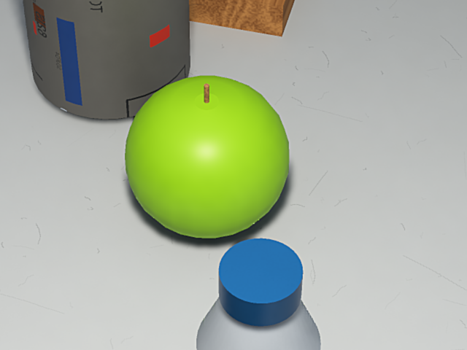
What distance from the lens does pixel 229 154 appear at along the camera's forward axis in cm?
64.0

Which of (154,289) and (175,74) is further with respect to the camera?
(175,74)

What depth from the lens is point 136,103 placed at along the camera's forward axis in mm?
734

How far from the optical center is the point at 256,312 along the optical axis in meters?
0.491

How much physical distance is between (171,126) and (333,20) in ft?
0.630

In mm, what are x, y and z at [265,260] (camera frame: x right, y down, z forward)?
(11, 31, 500)

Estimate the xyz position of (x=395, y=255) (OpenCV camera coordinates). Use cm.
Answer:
(7.9, 3.9, 68.3)

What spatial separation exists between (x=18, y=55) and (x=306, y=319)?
326 mm

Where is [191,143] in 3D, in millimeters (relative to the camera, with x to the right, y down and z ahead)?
(-19, -14, 640)

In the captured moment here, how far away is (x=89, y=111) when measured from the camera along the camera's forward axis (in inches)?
28.97

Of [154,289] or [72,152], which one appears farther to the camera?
[72,152]

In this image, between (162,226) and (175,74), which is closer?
(162,226)

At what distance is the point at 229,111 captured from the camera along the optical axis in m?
0.648

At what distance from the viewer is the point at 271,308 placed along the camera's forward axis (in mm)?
490

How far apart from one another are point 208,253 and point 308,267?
1.94 inches

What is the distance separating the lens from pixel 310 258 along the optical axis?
2.236 feet

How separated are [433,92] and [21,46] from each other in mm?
230

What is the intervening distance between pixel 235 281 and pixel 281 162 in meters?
0.172

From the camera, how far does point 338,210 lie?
703 mm

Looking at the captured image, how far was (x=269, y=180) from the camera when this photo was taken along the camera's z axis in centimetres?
65.4
